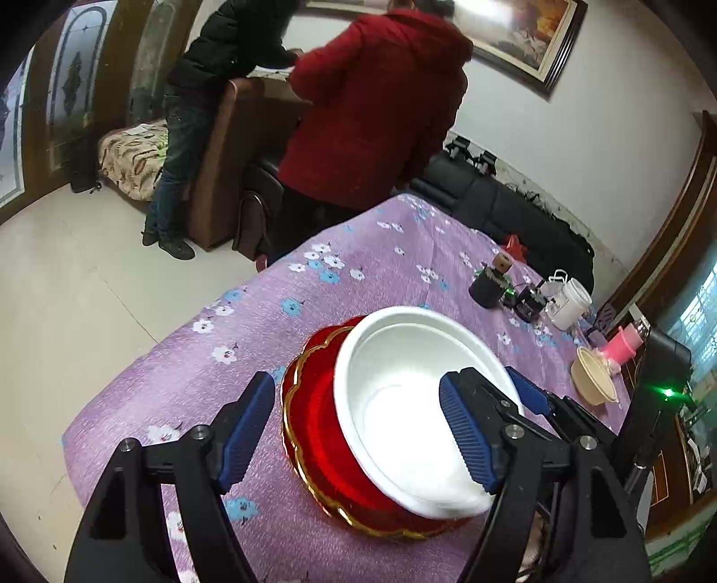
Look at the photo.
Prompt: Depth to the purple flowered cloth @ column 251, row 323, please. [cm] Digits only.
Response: 24.9

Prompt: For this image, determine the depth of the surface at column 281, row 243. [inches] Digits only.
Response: 44.3

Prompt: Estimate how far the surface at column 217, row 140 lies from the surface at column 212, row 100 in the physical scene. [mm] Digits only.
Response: 193

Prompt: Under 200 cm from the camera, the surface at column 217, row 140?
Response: yes

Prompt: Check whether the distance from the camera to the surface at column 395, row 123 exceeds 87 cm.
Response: no

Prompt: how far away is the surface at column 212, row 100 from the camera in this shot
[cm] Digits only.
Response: 75.2

